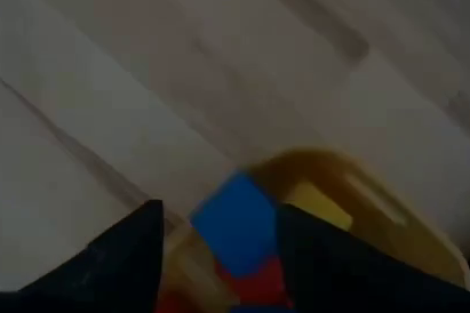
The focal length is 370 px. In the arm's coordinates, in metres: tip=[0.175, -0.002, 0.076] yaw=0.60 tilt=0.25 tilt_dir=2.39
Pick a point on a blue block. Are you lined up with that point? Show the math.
Blue block: pixel (237, 225)
Going straight down, the gripper lands at: (221, 186)
Gap right in the image ≈ 0.006 m
Gap up in the image ≈ -0.015 m
Image right, in the arm's axes = (cos(yaw), sin(yaw)) = (cos(0.60), sin(0.60)) = (0.825, 0.565)
Image up, in the arm's axes = (-sin(yaw), cos(yaw)) = (-0.565, 0.825)
Move = gap right * image right + gap up * image up = 0.006 * (0.825, 0.565) + (-0.015) * (-0.565, 0.825) = (0.013, -0.009) m
New position = tip + move = (0.175, -0.002) + (0.013, -0.009) = (0.188, -0.011) m
Length of the move = sqrt(0.013^2 + (-0.009)^2) = 0.016 m
Lined up (within 0.02 m)? 0.016 < 0.02, so yes
